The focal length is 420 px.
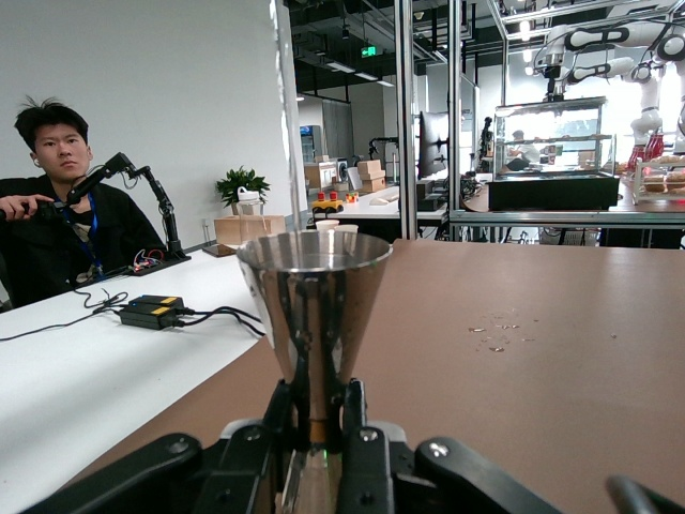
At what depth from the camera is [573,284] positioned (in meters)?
0.839

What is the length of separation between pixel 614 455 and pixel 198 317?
2.280 feet

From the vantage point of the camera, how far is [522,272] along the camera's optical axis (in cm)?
94.0

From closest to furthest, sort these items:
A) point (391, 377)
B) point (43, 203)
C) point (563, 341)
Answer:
point (391, 377) → point (563, 341) → point (43, 203)

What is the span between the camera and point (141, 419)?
501 mm

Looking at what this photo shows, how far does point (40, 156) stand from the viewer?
46.10 inches

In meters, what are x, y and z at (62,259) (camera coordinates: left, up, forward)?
(0.824, 0.005, 1.197)

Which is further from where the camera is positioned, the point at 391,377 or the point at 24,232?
the point at 24,232

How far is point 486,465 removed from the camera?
0.341 feet

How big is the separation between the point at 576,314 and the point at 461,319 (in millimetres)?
193

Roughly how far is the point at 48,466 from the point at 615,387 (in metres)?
0.638

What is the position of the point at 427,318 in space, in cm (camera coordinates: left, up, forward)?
(-14.3, -10.0, 72.6)

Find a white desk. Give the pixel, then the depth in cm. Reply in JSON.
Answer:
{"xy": [87, 375], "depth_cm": 61.9}

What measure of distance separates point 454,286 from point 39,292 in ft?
3.815

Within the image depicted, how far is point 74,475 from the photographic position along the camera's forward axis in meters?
0.411

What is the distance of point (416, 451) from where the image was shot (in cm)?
11.2

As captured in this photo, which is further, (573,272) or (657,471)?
(573,272)

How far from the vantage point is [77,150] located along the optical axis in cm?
122.0
